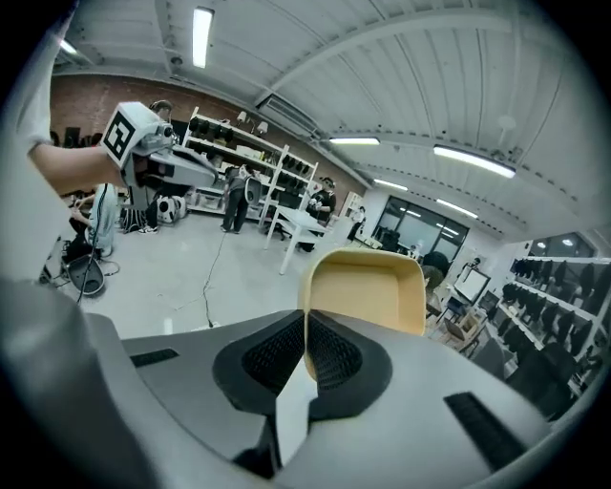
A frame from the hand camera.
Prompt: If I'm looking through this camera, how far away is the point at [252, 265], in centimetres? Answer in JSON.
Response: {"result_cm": 199}

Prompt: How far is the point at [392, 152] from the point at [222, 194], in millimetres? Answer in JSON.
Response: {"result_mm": 4260}

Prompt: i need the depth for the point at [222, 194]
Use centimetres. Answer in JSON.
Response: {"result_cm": 292}

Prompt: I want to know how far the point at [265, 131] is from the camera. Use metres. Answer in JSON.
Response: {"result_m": 2.74}

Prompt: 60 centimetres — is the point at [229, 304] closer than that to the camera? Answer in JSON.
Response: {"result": false}

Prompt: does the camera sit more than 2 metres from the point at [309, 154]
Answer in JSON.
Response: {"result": true}

